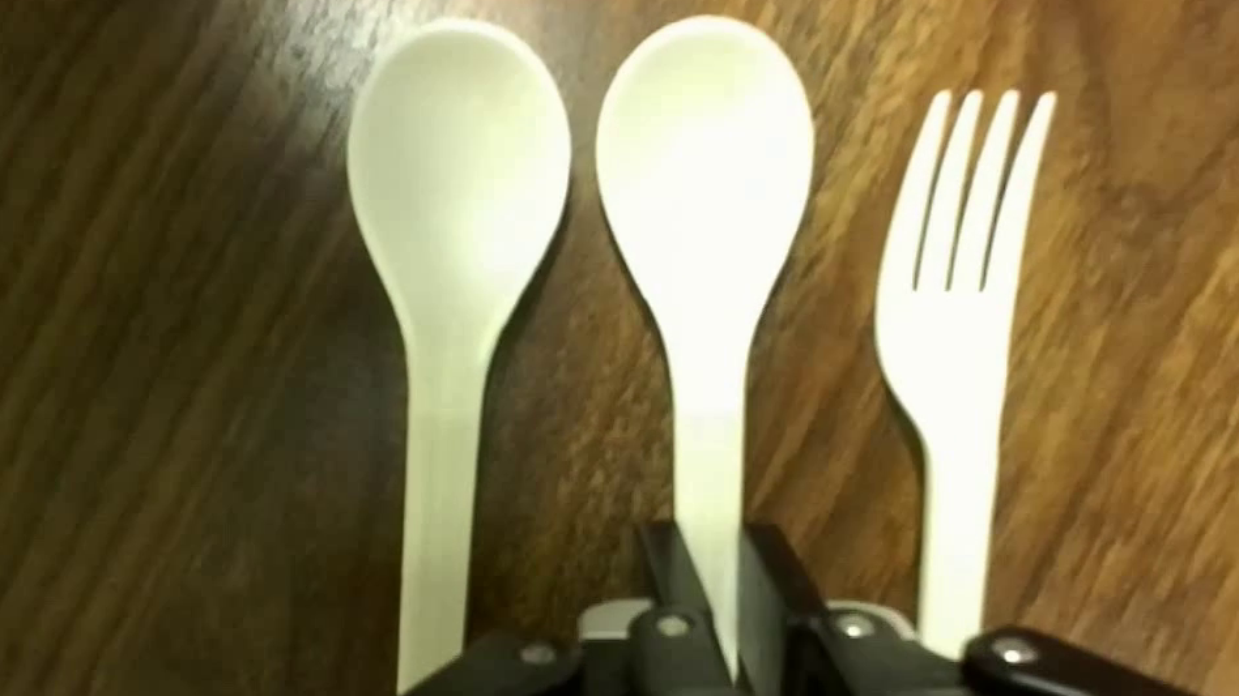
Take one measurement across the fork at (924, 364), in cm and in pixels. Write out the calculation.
True span ~ 2.3 cm
Opposite edges: (878, 358), (1005, 376)
Apparent span = sqrt((1005 - 878)**2 + (376 - 358)**2) = 128 px
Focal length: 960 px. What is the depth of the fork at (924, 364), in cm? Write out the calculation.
Depth = focal length * true span / apparent span = 960 * 2.3 / 128 = 17.2 cm
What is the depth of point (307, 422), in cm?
17.1
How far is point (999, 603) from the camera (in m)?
0.181
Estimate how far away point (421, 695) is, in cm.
11.1
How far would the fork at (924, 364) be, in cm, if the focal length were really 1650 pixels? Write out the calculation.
Depth = focal length * true span / apparent span = 1650 * 2.3 / 128 = 29.6 cm
